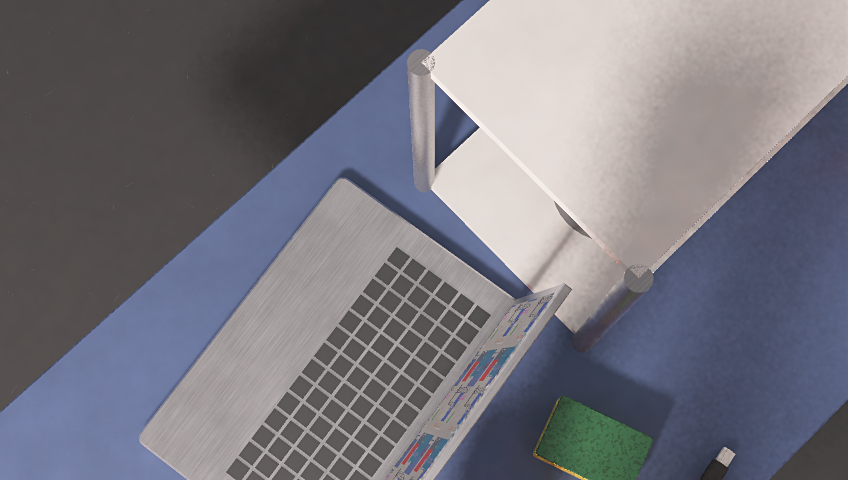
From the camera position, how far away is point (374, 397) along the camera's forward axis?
1155mm

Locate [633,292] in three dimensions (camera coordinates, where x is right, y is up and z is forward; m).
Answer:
(0.144, -0.036, 0.853)

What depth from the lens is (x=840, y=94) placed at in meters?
1.228

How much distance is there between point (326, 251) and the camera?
1.185 m

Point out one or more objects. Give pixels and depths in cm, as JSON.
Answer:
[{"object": "plug", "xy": [718, 465], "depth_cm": 113.8}]

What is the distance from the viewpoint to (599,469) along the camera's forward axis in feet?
3.650

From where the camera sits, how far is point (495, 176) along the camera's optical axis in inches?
47.19

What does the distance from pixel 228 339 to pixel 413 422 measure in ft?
0.626

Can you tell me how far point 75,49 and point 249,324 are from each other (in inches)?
35.97

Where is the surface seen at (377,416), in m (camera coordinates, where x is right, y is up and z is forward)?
(-0.043, -0.164, 1.151)

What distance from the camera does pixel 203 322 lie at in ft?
3.884

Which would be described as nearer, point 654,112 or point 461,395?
point 654,112

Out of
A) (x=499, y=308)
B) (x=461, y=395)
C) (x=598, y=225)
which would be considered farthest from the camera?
(x=499, y=308)

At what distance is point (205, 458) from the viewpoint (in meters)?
1.145

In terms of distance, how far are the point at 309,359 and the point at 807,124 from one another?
53.8 centimetres

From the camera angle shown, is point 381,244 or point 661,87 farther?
point 381,244

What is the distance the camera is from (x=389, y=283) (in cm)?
117.7

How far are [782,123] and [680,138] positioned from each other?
73 mm
